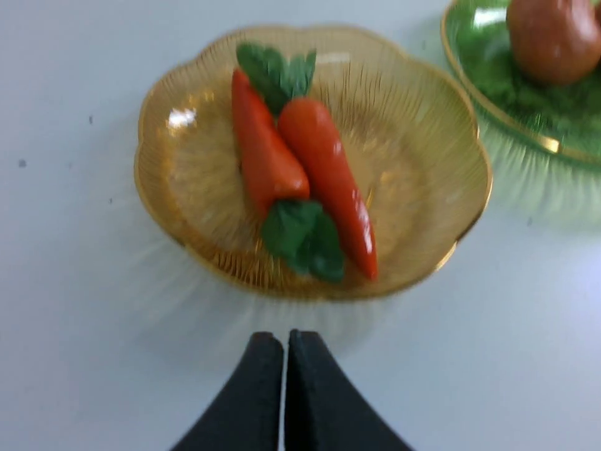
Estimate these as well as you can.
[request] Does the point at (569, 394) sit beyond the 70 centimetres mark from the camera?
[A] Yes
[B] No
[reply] B
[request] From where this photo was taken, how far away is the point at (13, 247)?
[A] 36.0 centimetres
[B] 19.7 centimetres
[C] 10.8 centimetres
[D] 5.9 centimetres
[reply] A
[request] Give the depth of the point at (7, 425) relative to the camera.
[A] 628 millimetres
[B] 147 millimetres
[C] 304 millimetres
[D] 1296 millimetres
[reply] C
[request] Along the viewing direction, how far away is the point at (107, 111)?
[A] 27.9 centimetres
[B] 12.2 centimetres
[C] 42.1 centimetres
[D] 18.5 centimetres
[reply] C
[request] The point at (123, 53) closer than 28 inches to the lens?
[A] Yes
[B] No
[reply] A
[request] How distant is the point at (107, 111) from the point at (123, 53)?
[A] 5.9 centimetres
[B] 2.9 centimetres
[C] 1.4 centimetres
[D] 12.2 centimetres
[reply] A
